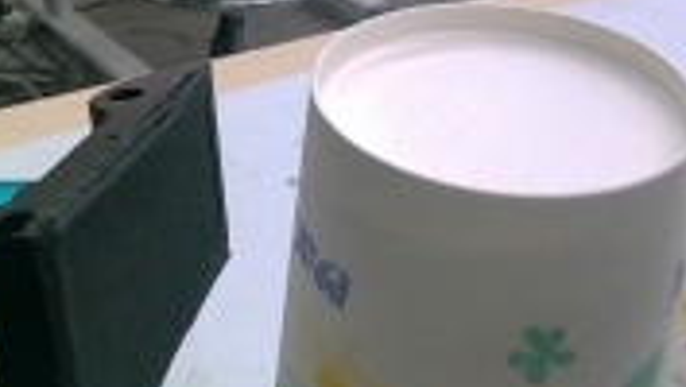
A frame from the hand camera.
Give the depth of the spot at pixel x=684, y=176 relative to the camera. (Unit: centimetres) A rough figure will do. Approximately 10 cm.
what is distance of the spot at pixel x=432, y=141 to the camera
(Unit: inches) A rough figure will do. Approximately 4 in.
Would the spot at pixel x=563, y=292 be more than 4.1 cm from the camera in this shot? Yes.
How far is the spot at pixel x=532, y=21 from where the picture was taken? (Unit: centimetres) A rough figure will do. Approximately 13 cm.
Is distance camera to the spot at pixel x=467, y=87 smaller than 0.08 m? No.
